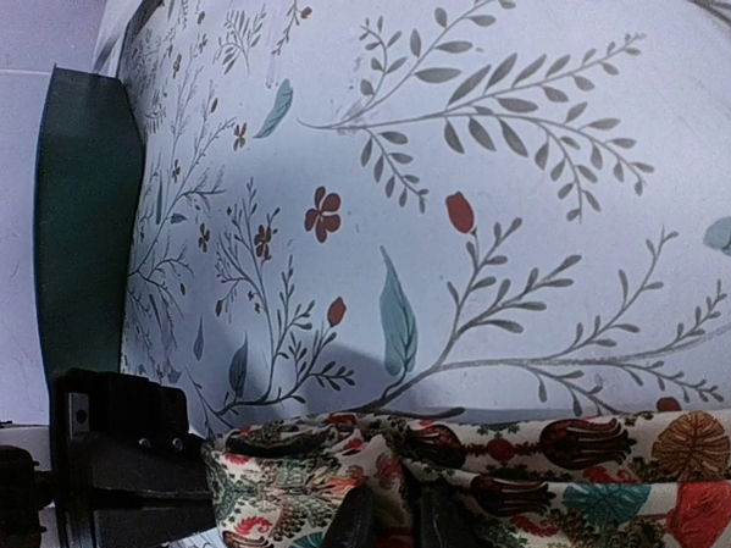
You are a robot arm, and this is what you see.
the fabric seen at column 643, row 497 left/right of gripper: Right.
